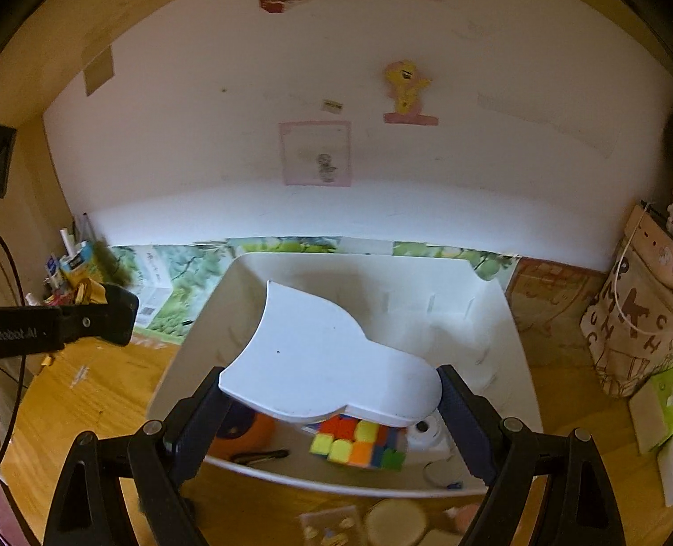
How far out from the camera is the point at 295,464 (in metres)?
0.206

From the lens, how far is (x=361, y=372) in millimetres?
95

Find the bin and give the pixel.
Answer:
(178,375)

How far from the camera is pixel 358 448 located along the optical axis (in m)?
0.166

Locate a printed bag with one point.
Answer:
(636, 317)

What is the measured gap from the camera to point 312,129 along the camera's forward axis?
0.794 feet

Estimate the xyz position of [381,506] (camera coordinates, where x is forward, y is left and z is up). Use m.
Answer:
(0.162, -0.038, -0.189)

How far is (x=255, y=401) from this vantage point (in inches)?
3.38

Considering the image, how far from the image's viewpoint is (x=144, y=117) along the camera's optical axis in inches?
9.61

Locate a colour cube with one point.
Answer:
[358,444]

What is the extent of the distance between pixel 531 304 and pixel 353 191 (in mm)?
283

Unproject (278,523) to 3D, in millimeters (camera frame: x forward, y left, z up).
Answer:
(161, 50, -217)

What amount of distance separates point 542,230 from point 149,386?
0.519 meters

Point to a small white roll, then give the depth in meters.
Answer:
[425, 430], 0.206 meters

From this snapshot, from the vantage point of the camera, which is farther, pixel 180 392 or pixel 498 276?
pixel 498 276

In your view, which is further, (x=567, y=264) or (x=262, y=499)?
(x=567, y=264)

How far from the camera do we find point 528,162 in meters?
0.211

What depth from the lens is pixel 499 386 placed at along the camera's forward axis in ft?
0.702

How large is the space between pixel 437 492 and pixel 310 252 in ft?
0.921

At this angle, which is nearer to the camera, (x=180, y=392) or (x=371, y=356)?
(x=371, y=356)

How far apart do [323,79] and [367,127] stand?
0.206 feet
